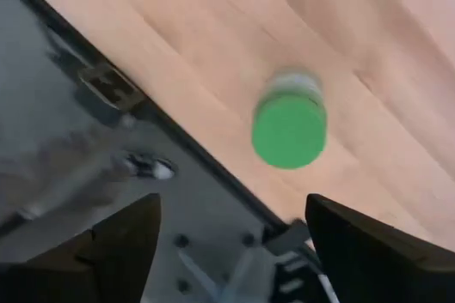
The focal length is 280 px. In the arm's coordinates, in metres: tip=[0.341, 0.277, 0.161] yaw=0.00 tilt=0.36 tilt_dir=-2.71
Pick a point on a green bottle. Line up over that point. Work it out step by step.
Green bottle: pixel (290, 129)
Going straight down, the gripper lands at: (265, 134)
Offset right in the picture ≈ 0.014 m
Offset up in the picture ≈ 0.005 m
Picture right, in the arm's axes = (cos(yaw), sin(yaw)) = (cos(0.00), sin(0.00)) = (1.000, 0.000)
Picture up, in the arm's axes = (-sin(yaw), cos(yaw)) = (0.000, 1.000)
Move = offset right × picture right + offset up × picture up = 0.014 × (1.000, 0.000) + 0.005 × (0.000, 1.000) = (0.014, 0.005) m
New position = tip + move = (0.341, 0.277) + (0.014, 0.005) = (0.355, 0.282) m
Distance to move = √(0.014² + 0.005²) = 0.015 m
Lined up to begin with (within 0.02 m)? 0.015 < 0.02, so yes
